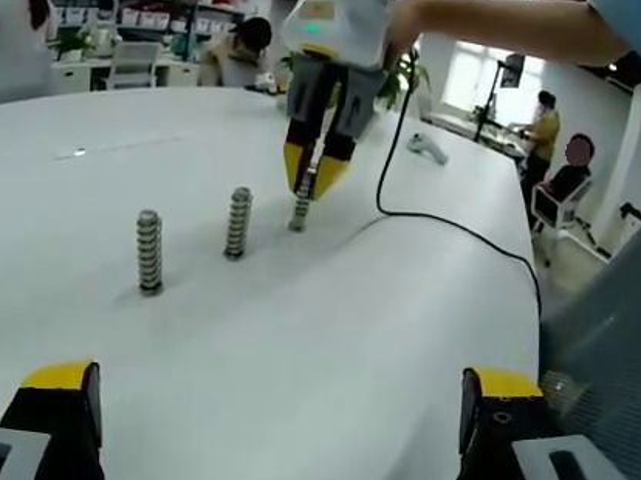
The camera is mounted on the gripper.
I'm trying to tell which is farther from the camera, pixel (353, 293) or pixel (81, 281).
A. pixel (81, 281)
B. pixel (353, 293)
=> B
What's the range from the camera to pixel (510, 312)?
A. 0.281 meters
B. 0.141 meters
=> A
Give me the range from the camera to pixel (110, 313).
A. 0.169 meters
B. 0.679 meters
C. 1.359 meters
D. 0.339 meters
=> A
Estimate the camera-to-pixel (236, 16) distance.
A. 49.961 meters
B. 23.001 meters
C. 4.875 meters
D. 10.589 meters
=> C
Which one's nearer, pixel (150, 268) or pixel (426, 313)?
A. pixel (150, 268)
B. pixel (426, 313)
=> A
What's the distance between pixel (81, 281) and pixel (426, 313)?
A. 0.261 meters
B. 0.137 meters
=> A
